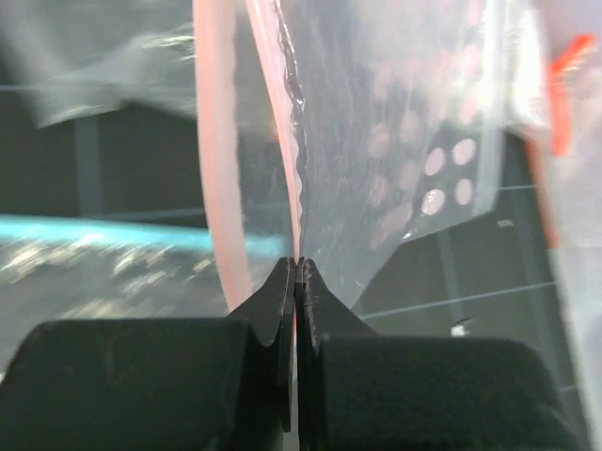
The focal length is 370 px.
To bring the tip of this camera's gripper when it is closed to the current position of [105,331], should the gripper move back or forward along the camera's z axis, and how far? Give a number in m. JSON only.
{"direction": "back", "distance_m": 0.115}

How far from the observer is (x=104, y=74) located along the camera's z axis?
0.964ft

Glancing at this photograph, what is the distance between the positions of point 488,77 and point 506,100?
30 millimetres

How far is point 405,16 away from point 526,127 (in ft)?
0.577

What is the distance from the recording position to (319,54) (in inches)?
13.34

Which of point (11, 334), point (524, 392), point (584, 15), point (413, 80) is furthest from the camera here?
point (584, 15)

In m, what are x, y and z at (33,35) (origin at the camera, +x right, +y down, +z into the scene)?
(-0.213, -0.151, 0.289)

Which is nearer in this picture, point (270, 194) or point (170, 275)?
point (170, 275)

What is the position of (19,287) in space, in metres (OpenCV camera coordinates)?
(-0.206, 0.046, 0.265)

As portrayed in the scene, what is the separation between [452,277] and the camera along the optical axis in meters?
0.357

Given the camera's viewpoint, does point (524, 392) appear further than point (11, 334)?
No

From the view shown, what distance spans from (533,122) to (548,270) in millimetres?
157

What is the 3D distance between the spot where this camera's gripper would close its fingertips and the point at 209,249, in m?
0.171

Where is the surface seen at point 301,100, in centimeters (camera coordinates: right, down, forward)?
(-0.1, -11.3, 33.2)

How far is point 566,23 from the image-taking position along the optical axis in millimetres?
442

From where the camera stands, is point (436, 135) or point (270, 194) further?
point (436, 135)

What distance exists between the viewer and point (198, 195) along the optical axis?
308mm

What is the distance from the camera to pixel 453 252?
36.1cm

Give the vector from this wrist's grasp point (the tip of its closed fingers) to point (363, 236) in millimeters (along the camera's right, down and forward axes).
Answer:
(59, -8, 189)

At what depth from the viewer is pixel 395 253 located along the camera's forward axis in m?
0.345

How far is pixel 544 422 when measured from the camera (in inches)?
1.16

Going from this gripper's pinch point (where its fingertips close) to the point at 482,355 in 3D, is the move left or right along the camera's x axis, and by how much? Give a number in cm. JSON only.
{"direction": "right", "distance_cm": 1.9}

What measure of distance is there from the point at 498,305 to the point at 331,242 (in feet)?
0.605

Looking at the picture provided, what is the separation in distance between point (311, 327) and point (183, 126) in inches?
10.93

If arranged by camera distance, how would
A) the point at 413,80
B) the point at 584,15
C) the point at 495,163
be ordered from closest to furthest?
the point at 413,80 < the point at 495,163 < the point at 584,15

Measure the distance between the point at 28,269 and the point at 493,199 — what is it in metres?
0.422

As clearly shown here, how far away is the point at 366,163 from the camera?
13.51 inches
